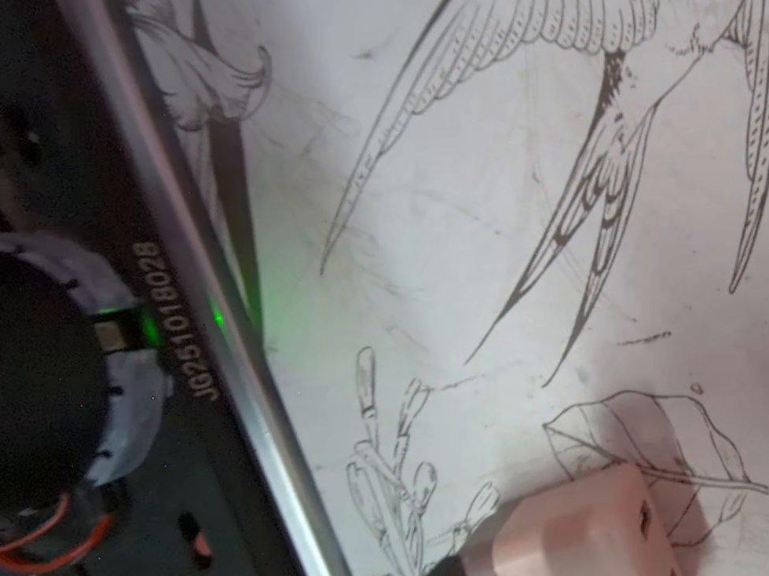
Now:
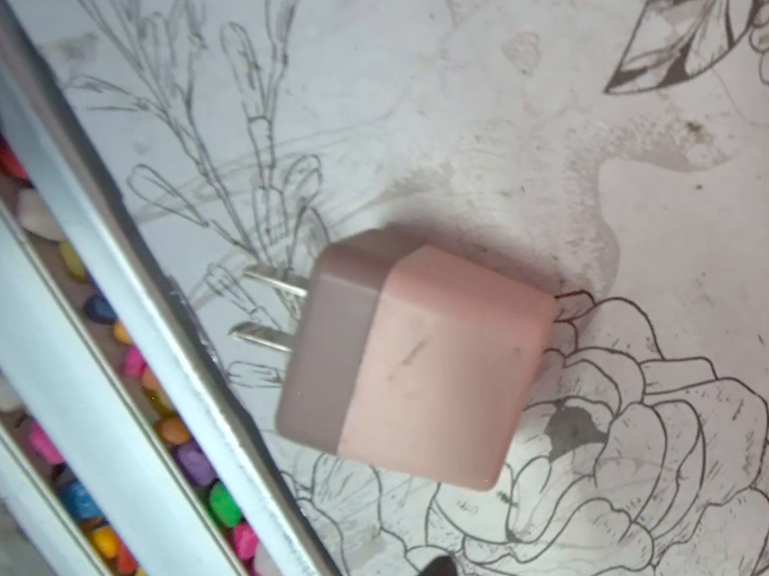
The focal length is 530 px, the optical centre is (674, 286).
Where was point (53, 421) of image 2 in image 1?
out of view
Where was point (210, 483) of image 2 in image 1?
out of view
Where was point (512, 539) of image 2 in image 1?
out of view
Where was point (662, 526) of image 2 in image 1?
out of view
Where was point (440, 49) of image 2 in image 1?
out of view
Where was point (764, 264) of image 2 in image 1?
out of view
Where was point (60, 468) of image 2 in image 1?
out of view
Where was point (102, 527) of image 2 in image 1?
out of view
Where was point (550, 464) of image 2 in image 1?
out of view
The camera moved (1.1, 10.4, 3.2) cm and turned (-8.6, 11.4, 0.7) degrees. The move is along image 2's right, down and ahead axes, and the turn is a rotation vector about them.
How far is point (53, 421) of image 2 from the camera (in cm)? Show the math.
Match in image 1: out of view, so can't triangulate
Depth by eye: about 12.5 cm
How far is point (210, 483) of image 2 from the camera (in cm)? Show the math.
Match in image 1: out of view, so can't triangulate
Depth by eye: about 13.6 cm
